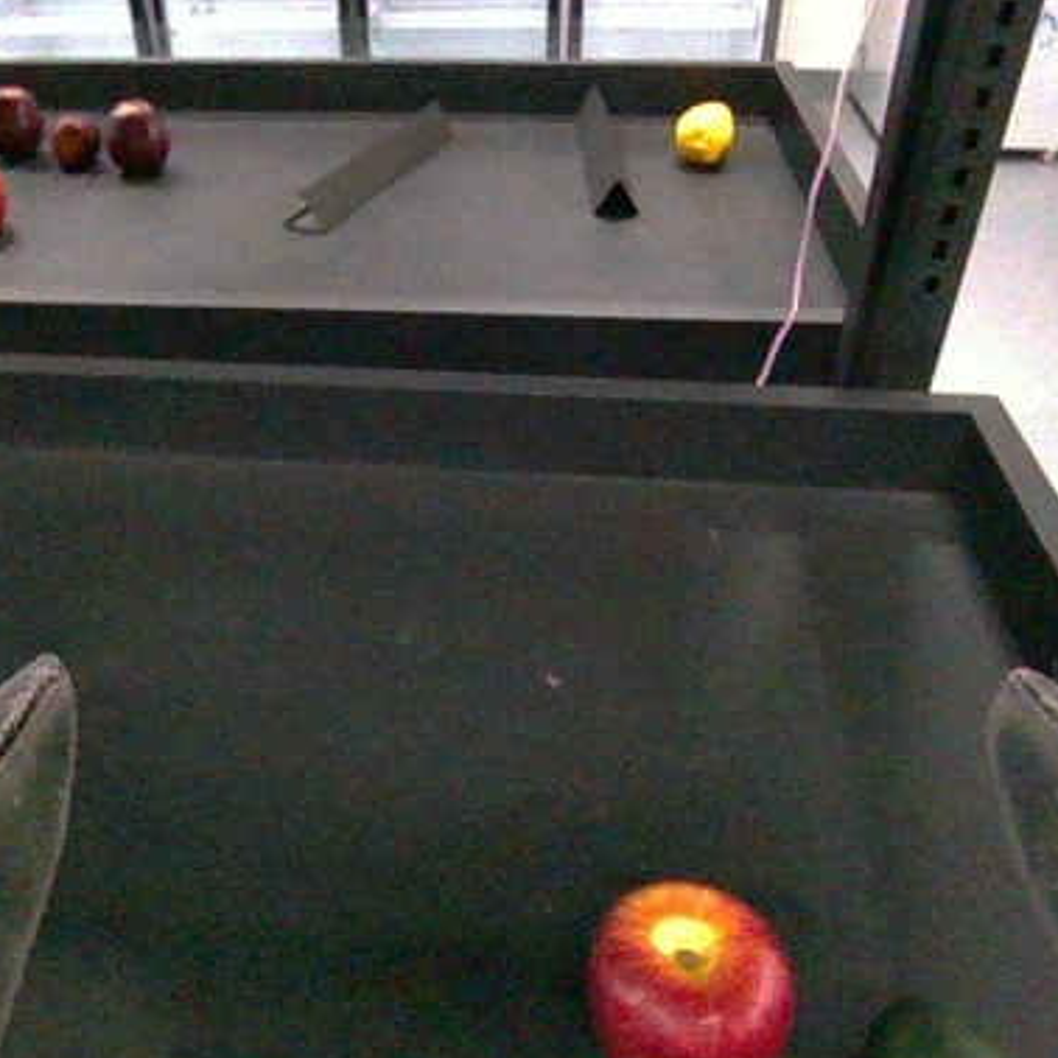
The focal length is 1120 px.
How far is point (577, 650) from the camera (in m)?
0.670
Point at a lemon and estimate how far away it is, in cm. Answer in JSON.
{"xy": [703, 132], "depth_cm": 130.9}
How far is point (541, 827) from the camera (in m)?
0.564
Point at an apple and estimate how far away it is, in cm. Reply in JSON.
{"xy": [692, 975], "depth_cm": 43.4}
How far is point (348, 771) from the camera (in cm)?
59.6
